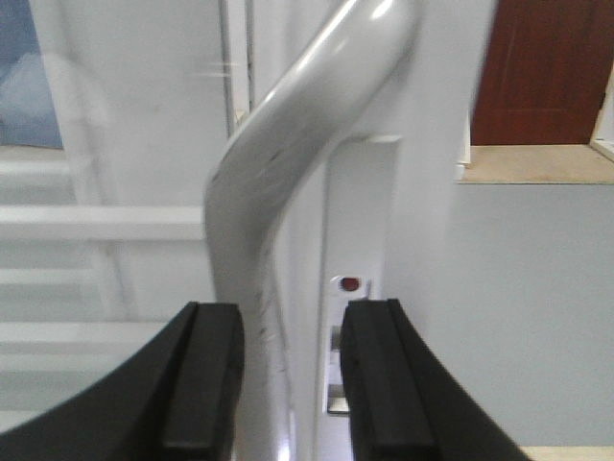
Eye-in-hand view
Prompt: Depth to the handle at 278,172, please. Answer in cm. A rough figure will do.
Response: 17

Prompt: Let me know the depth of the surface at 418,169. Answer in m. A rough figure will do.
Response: 0.21

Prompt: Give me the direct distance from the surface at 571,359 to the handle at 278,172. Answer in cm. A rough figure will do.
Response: 153

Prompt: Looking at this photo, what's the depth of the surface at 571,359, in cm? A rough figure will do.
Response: 139

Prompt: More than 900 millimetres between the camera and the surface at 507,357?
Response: Yes

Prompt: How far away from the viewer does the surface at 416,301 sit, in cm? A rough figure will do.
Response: 24

